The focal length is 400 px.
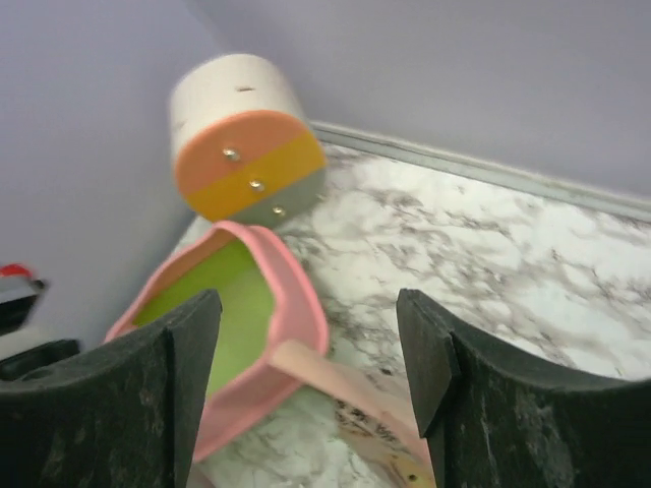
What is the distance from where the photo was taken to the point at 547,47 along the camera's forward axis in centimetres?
43.4

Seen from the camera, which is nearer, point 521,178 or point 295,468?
point 295,468

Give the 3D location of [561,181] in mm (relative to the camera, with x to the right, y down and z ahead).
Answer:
(349, -96, 591)

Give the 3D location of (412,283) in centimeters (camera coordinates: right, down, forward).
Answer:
(12.9, 5.7, 60.7)

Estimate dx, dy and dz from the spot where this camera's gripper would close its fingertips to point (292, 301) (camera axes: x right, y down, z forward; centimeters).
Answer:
(-3.8, 5.3, 36.8)

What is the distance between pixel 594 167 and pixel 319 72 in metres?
0.455

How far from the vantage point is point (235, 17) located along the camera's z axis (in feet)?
2.270

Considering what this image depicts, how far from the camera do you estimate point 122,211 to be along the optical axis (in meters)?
0.755

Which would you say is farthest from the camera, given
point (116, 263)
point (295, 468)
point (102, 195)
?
point (116, 263)

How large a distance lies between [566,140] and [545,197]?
8.8 cm

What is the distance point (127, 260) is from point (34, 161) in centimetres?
25.0

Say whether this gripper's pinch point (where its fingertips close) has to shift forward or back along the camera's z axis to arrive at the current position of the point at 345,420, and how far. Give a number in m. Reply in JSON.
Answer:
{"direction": "forward", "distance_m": 0.220}

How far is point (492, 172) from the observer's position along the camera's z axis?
64.2cm

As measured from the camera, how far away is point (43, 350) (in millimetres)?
304

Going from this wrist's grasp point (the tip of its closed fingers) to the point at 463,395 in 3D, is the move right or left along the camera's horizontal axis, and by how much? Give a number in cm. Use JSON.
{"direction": "right", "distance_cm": 3.5}

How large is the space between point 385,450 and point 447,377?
35.9cm

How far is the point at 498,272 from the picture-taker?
565 millimetres

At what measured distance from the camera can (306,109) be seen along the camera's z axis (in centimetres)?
83.1

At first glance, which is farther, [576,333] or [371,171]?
[371,171]

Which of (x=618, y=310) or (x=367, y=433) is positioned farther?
(x=618, y=310)

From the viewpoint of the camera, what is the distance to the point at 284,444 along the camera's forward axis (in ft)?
1.870

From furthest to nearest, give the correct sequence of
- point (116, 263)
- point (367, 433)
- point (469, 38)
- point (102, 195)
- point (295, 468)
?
point (116, 263) > point (102, 195) > point (295, 468) > point (469, 38) > point (367, 433)

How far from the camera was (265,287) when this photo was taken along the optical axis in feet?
2.300

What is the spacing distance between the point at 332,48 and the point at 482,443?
0.653 metres

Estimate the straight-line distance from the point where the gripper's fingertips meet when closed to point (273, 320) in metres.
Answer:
0.342

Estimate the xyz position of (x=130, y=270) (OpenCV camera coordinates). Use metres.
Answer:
(-0.400, 0.051, 0.810)

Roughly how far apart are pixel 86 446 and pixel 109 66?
746mm
